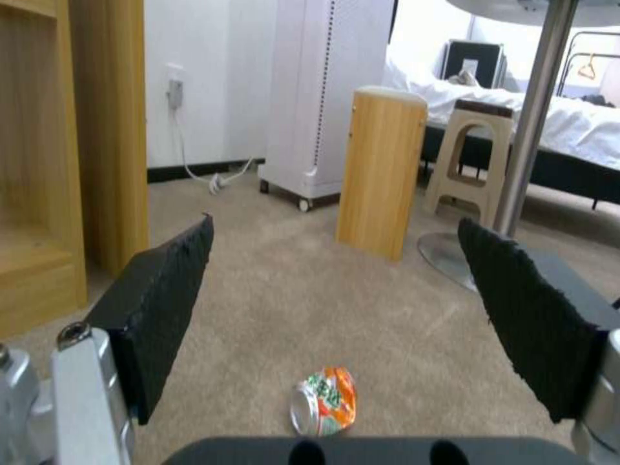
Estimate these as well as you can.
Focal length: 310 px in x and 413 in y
- Give me the direct distance from the surface at <551, 356> to the surface at <490, 426>. A rough figure will do.
- About 54 cm, straight-line.
- At what distance from the camera does the surface at <491, 115> appear? A rough figure will do.
- Somewhere near 149 cm.
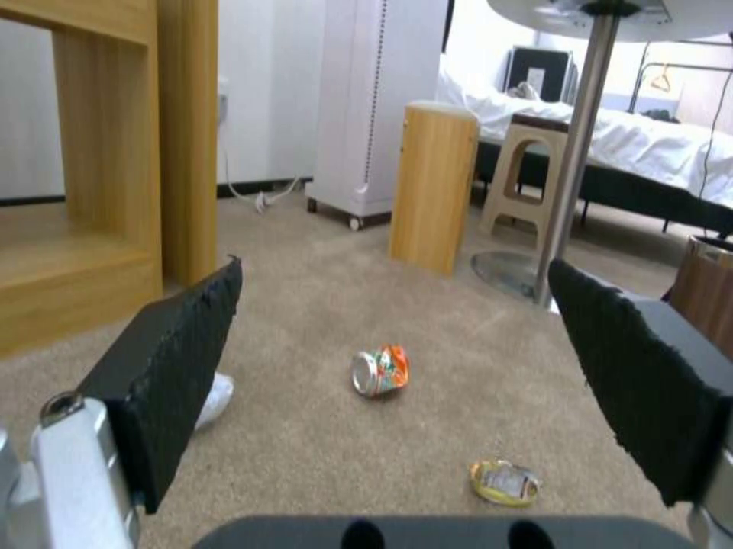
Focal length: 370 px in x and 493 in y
- Give me the direct distance from the surface at <472, 48> to the surface at <356, 82>. A rough figure will do.
- About 340 cm, straight-line.
- At what distance from the camera does the surface at <675, 232> appear? A rough figure will do.
- Somewhere near 286 cm.
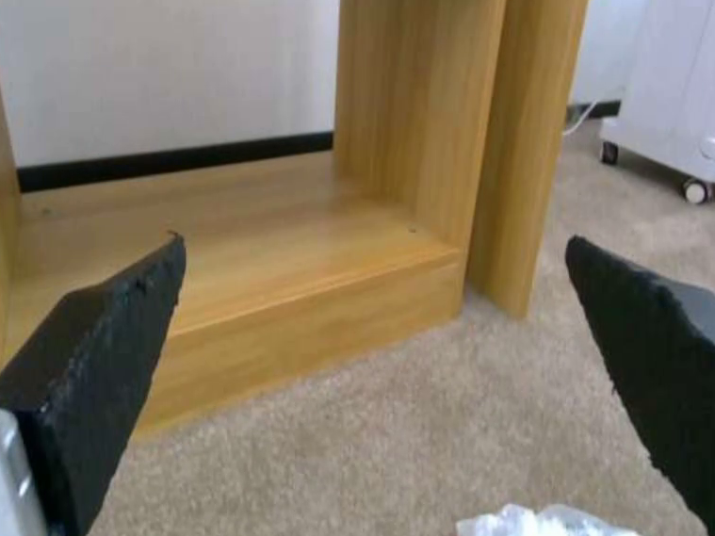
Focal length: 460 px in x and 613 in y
- Give me the direct distance from the surface at <508, 387> to the surface at <276, 481>. A rough figure will do.
- About 30 cm, straight-line.
- At what distance from the camera does the surface at <276, 481> appear? A rough figure will do.
- Somewhere near 47 cm.
